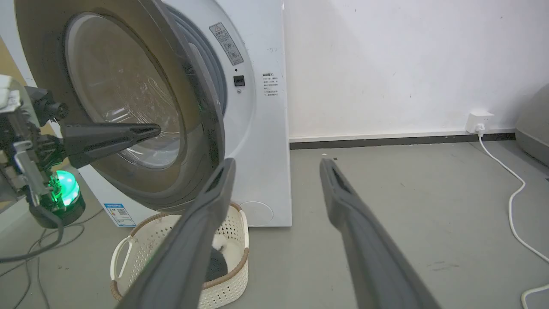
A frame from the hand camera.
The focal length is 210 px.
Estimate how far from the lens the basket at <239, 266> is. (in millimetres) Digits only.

435

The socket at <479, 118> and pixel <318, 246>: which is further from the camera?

socket at <479, 118>

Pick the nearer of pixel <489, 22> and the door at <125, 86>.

door at <125, 86>

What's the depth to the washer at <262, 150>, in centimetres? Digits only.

51.4

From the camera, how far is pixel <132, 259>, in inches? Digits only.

19.7

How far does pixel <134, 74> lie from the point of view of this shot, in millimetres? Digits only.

463

